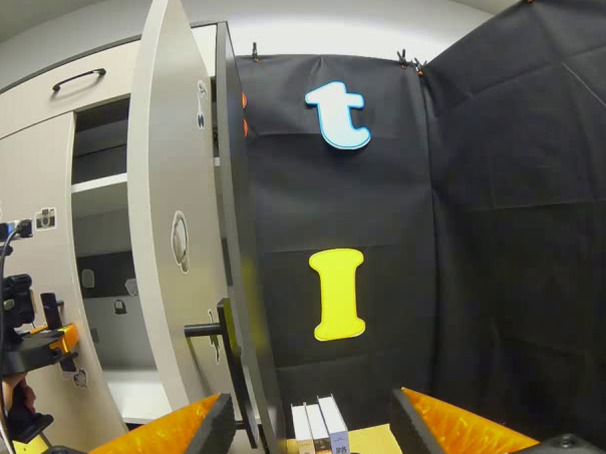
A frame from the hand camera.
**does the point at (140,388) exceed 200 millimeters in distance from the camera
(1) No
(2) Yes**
2

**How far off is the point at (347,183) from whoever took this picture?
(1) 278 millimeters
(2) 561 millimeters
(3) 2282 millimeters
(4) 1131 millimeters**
2

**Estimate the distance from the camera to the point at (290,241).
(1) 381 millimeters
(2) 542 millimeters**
2

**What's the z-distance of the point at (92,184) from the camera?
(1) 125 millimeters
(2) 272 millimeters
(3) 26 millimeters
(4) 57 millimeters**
2

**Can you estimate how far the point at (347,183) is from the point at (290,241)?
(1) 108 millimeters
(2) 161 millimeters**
2

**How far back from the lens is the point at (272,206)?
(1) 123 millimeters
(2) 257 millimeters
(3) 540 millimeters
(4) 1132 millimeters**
3

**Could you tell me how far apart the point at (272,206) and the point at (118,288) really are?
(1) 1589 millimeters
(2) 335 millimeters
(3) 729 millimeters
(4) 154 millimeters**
2

